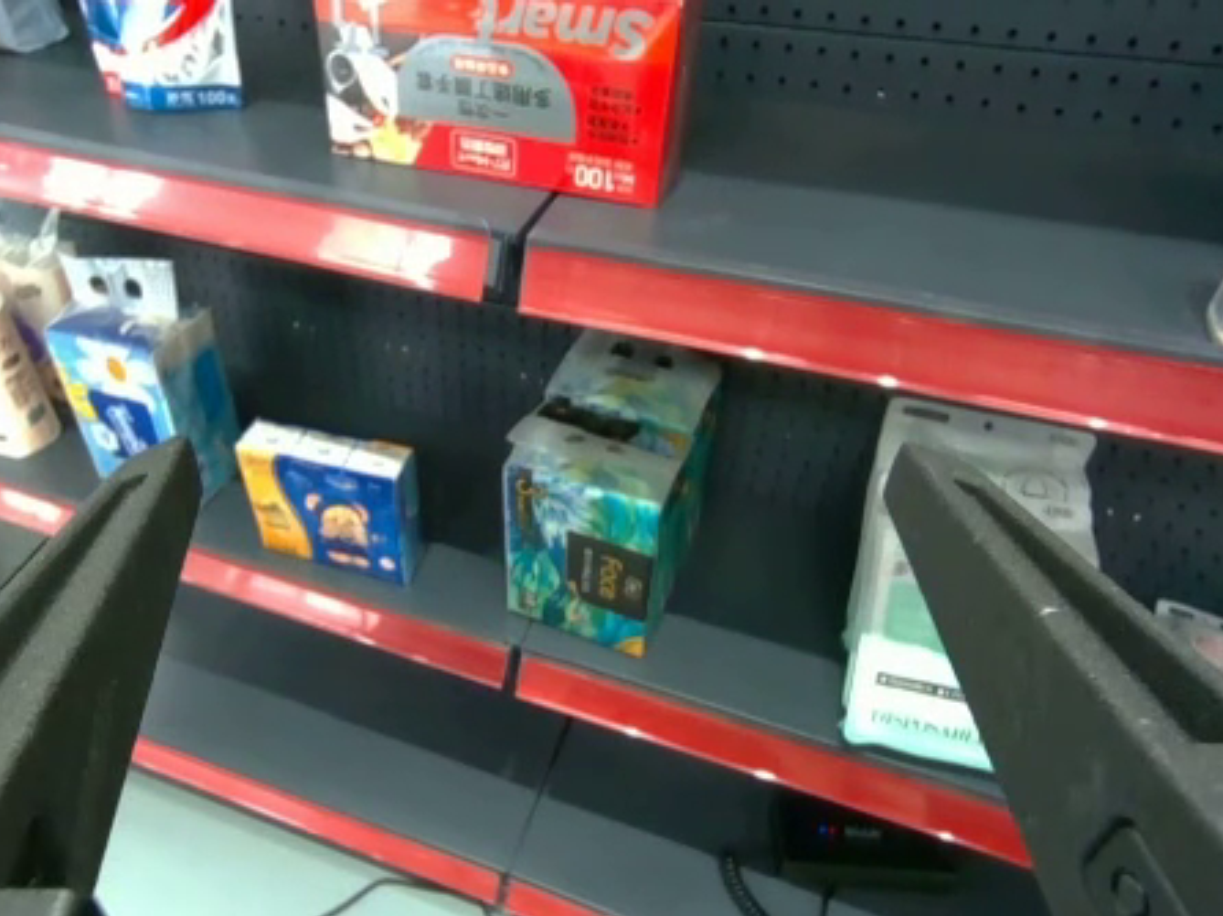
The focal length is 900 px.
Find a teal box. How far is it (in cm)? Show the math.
Pixel: (143, 379)
Edges: (76, 420), (225, 381)
Span in pixels = sqrt((225 - 76)**2 + (420 - 381)**2) = 154 px
True span ~ 15.0 cm
Distance from the camera = focal length * true span / span in pixels = 900 * 15.0 / 154 = 87.7 cm
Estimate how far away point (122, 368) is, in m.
0.82
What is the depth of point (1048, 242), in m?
0.53
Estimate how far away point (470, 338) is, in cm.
93.4
